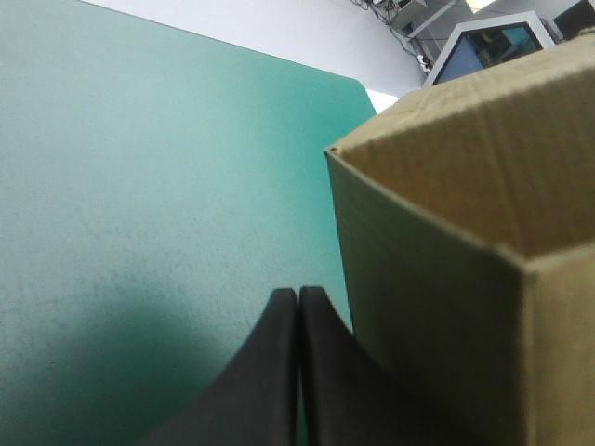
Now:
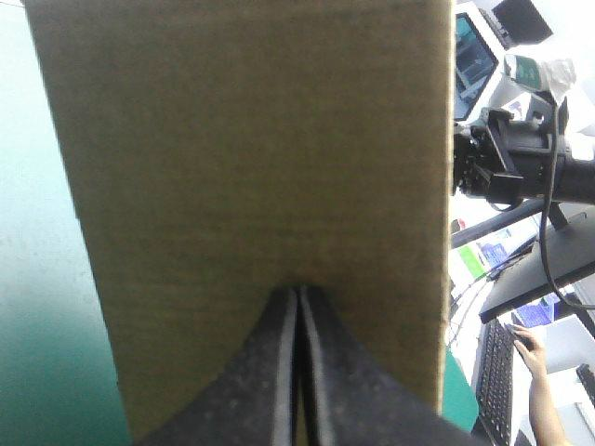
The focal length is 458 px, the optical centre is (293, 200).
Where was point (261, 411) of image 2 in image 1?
on the gripper
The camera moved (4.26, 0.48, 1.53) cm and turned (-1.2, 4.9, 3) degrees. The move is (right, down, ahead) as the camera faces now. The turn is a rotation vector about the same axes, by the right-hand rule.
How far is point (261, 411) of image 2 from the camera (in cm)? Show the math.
Same point in image 1: it moves with the camera, so can't triangulate
Depth ≈ 6.6 cm
